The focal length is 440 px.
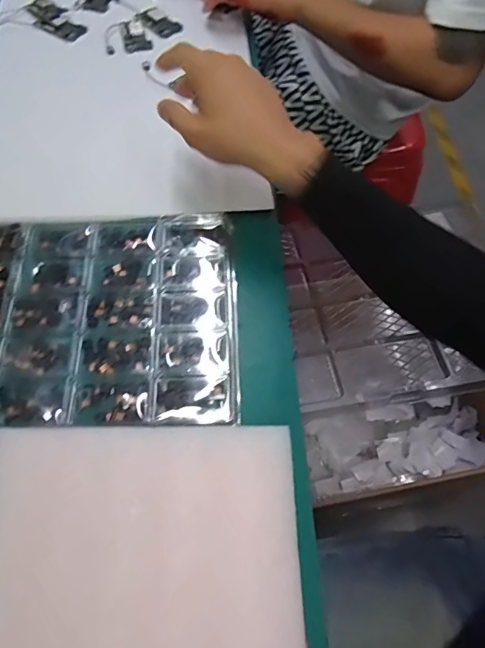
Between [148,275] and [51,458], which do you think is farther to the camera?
[148,275]

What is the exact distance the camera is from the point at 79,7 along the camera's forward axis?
2.098ft

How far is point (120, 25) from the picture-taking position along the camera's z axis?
61.7 cm

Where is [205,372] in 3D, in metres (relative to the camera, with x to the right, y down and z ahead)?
(-0.032, 0.041, 0.374)

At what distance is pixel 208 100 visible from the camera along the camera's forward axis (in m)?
0.36

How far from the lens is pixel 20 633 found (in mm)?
273

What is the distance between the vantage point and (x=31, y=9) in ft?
2.06

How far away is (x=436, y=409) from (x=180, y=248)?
70.8cm

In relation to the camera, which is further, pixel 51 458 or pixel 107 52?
pixel 107 52

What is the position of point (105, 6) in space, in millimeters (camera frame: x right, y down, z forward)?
(-203, -470, 648)

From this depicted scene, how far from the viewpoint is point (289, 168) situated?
351 mm

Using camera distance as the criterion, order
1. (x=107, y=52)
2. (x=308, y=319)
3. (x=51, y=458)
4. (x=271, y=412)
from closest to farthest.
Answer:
(x=51, y=458)
(x=271, y=412)
(x=107, y=52)
(x=308, y=319)

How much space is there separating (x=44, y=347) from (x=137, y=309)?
8.5 cm

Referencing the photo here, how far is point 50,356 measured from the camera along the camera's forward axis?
0.38 m

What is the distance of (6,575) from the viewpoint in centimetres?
28.5

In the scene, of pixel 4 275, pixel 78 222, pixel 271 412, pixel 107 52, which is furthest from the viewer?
pixel 107 52

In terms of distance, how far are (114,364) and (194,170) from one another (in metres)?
0.24

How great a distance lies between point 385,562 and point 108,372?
0.31m

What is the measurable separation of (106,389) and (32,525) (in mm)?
109

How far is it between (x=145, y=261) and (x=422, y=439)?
703mm

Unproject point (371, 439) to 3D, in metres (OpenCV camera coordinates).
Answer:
(0.260, 0.233, 0.881)

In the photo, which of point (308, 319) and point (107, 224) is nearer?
point (107, 224)

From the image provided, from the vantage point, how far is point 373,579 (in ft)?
1.29
